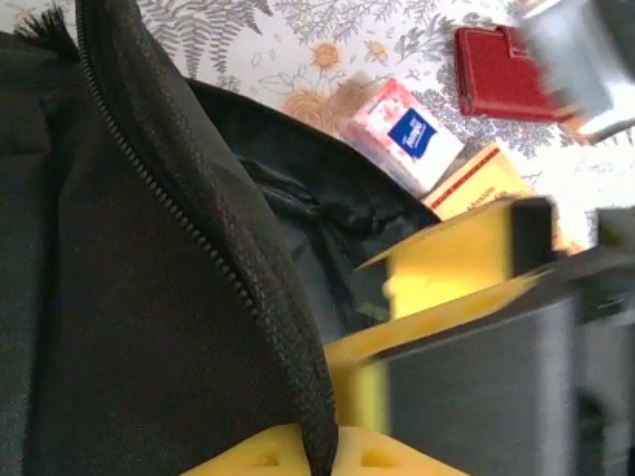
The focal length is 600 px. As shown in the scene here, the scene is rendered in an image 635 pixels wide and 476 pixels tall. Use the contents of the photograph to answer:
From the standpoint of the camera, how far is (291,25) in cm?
45.4

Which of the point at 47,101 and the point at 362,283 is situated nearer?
the point at 362,283

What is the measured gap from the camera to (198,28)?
16.86 inches

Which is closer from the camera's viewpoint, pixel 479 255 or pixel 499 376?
pixel 499 376

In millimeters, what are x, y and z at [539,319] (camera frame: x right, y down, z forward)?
(39, 14, 105)

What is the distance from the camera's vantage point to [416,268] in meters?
0.221

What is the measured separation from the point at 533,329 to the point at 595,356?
0.019m

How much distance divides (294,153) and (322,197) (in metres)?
0.036

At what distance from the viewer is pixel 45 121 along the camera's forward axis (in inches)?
14.22

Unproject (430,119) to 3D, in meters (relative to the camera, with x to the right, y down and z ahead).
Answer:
(0.082, -0.086, 0.441)

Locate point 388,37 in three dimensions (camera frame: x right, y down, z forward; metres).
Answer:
(0.057, -0.160, 0.481)

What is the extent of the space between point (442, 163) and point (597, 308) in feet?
1.126

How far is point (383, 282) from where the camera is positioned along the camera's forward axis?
225mm

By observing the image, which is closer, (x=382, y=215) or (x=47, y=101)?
(x=47, y=101)

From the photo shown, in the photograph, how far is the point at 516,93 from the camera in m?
0.489

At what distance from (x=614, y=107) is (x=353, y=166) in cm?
28.9

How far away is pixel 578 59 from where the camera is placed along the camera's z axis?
0.136 m

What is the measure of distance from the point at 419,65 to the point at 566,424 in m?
0.415

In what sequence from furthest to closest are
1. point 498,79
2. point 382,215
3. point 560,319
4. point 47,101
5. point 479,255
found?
point 498,79 > point 382,215 > point 47,101 > point 479,255 > point 560,319

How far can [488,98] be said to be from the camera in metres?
0.478

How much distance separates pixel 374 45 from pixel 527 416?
411mm

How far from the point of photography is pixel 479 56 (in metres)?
0.486

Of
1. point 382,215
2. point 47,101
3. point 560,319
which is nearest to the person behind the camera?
point 560,319
